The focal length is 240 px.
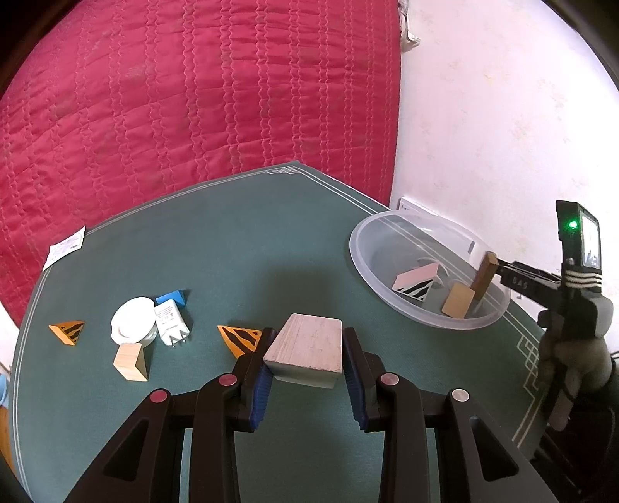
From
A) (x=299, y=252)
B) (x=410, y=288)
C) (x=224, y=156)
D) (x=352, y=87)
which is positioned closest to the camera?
(x=410, y=288)

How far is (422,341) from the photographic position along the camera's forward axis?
8.50 inches

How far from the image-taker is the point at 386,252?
1.057 feet

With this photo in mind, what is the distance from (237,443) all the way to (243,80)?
731mm

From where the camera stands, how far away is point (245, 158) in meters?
0.609

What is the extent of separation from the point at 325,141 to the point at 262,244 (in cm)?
55.3

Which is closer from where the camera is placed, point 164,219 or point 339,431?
point 339,431

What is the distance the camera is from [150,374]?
181 millimetres

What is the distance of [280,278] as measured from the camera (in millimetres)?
286

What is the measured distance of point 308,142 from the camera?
2.230ft

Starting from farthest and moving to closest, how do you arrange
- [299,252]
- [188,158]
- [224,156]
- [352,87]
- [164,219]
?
[352,87] → [224,156] → [188,158] → [164,219] → [299,252]

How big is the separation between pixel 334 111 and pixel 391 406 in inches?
32.49

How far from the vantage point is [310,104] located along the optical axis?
60.4 centimetres

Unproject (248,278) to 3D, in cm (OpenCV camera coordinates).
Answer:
(-7.8, 0.8, 28.6)

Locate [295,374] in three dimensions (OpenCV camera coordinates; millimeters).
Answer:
(-6, 40, 87)

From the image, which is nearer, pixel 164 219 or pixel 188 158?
pixel 164 219

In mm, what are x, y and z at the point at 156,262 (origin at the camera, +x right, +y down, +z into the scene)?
(-238, -15, 310)

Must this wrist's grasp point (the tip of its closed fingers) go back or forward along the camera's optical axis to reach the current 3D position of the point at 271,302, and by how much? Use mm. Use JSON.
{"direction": "forward", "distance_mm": 128}

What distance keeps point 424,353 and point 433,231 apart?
23.1cm

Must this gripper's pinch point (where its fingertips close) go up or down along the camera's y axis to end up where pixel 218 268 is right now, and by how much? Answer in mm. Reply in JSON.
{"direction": "up", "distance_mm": 40}

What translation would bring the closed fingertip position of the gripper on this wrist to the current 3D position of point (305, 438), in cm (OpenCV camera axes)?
(-0.5, 9.3, 2.1)

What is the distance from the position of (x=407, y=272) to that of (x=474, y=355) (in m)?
0.130

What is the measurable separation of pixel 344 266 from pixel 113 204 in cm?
60.9

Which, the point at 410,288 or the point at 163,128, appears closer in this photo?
the point at 410,288

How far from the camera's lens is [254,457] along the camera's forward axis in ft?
0.451

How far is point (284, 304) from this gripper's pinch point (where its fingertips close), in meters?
0.128

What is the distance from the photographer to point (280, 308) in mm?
252
